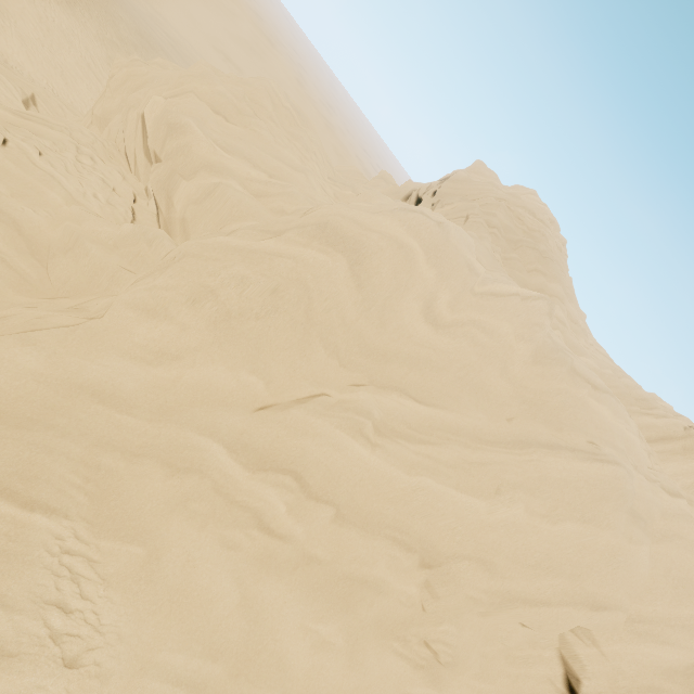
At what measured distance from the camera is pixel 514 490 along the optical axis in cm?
801

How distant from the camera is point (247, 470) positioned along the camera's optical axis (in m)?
6.79

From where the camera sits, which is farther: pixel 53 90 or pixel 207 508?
pixel 53 90

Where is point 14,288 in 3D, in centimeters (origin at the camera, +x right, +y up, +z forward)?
(-1009, 176, 1054)

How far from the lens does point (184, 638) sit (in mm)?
5762

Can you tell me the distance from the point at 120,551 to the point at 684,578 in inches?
518

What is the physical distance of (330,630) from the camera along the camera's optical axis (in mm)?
6953

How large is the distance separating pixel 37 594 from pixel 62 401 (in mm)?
2906

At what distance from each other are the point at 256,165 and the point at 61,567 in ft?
39.5

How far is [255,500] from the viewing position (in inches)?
261

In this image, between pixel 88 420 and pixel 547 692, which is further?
pixel 547 692

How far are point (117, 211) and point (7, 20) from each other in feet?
117

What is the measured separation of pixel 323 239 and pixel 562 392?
7.65m

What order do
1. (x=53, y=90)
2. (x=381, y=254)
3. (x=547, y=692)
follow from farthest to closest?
(x=53, y=90)
(x=547, y=692)
(x=381, y=254)

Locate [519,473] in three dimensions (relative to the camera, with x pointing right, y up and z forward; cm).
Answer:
(415, -303, 833)

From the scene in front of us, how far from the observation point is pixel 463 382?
9242 mm

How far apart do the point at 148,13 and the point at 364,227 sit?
296 feet

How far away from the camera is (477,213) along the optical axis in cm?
1634

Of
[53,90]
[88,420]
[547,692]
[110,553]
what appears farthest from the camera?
[53,90]

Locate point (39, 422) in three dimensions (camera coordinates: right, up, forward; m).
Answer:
(-5.22, -1.28, 5.89)

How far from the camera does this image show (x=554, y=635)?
9312 mm

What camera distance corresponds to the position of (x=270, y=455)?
6.96 metres

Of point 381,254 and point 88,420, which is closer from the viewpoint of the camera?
point 88,420
